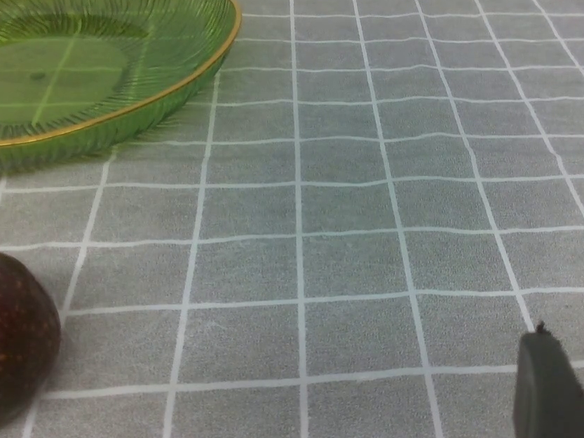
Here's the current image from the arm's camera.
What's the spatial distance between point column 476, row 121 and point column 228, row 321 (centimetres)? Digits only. 19.4
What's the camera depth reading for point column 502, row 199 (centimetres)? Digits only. 31.5
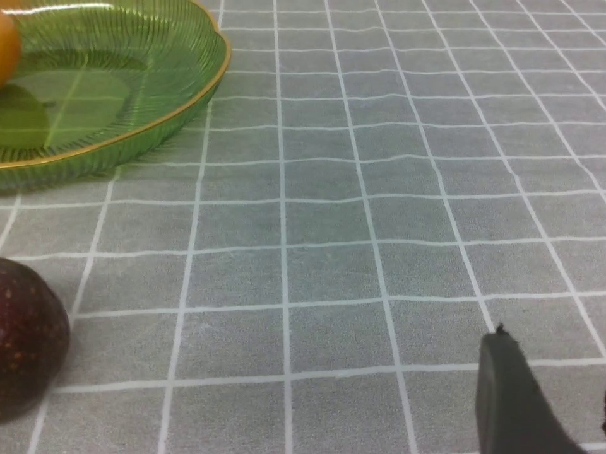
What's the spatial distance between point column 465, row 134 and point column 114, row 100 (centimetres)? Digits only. 24.1
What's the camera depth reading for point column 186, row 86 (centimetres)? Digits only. 40.9
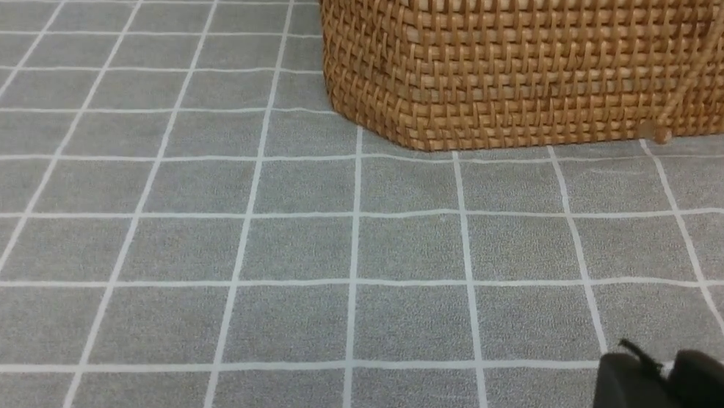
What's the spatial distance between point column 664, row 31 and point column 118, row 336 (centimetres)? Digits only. 25.8
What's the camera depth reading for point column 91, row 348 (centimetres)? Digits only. 24.6
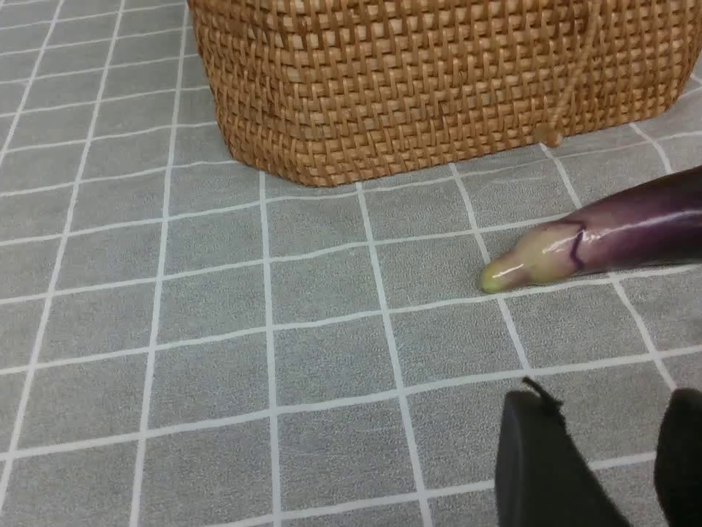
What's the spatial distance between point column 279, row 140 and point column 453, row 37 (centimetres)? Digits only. 9.1
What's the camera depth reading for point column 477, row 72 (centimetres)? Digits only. 29.9
